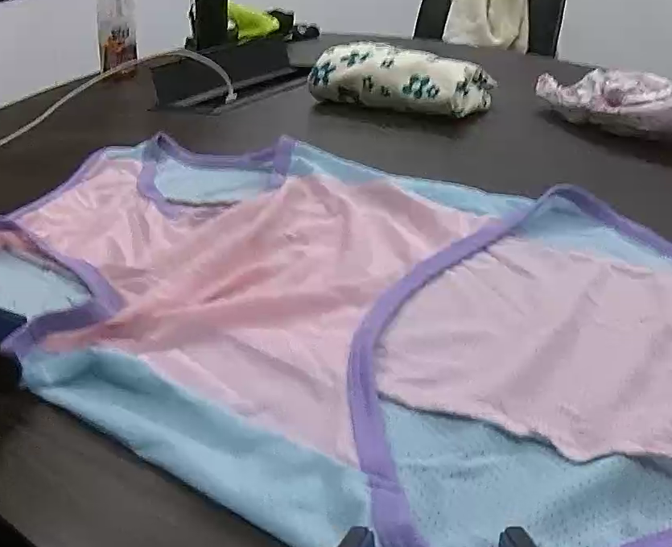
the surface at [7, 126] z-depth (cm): 72.0
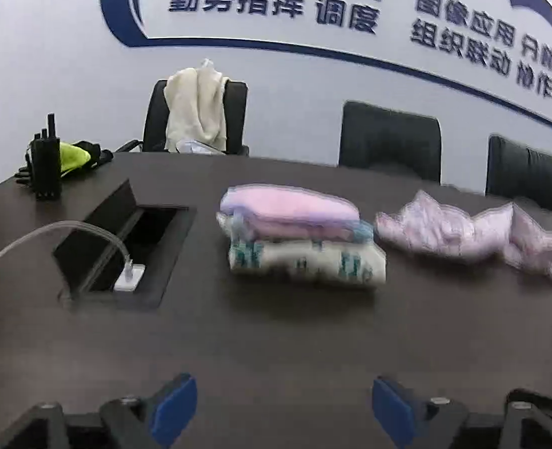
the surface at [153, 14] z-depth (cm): 216.5
